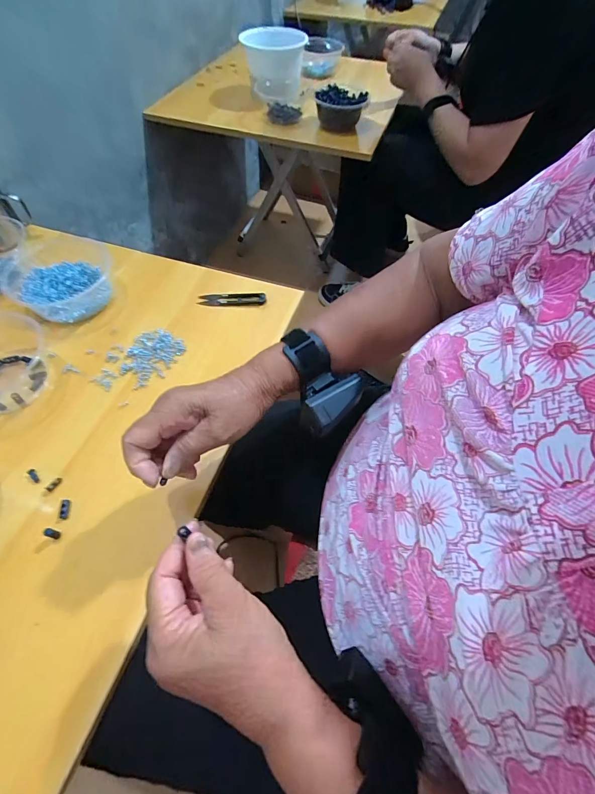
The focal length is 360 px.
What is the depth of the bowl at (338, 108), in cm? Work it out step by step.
Endpoints: (314, 100), (368, 100)
Actual size ≈ 12.5 cm
Size in the image = 368 − 314 = 54 px
Depth = focal length × actual size ÷ size in the image = 360 × 12.5 ÷ 54 = 83.3 cm
